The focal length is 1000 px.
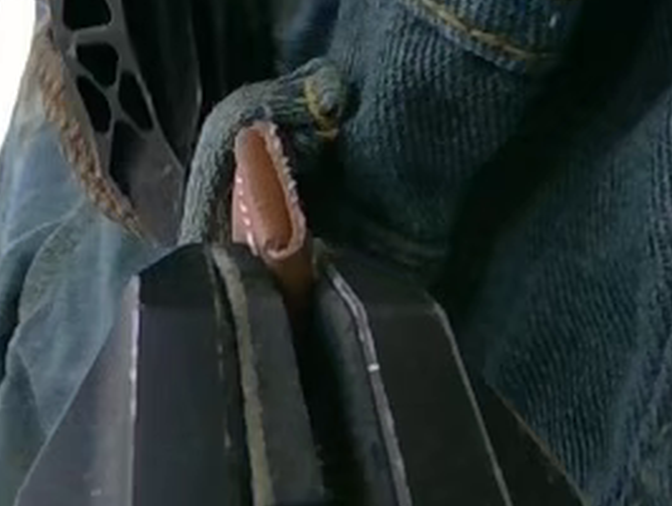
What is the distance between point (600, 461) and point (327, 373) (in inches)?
1.94

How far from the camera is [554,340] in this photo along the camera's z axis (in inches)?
4.76

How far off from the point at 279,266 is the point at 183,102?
0.078 m

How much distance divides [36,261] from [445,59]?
0.268 m

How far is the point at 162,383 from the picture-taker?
67mm

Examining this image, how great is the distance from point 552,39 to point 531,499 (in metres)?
0.055

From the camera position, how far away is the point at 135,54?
0.155m

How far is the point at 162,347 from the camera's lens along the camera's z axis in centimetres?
7.0

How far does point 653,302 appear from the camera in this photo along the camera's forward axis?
0.105 metres

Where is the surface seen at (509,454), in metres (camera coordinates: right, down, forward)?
(0.011, 0.013, 0.068)

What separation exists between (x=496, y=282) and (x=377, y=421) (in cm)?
6.7

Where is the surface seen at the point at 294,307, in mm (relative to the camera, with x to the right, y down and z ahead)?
(-4, 5, 86)

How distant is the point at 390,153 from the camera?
0.387 ft

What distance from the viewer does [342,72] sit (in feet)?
0.403

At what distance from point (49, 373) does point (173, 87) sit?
19.6cm

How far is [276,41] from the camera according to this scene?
163mm

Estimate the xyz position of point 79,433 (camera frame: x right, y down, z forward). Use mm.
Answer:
(-18, 12, 66)

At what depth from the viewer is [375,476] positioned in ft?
0.215
